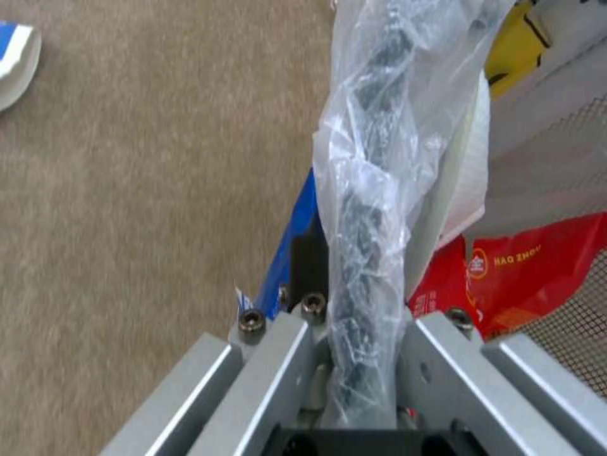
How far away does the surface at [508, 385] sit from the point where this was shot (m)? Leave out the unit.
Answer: 0.068
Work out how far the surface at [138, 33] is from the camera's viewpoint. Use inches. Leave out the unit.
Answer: 17.7
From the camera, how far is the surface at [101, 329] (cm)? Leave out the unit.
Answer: 33.9
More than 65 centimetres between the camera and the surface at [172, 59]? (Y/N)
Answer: N
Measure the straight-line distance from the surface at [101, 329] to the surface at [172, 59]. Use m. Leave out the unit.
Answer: 0.290
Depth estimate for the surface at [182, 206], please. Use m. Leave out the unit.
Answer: 0.388
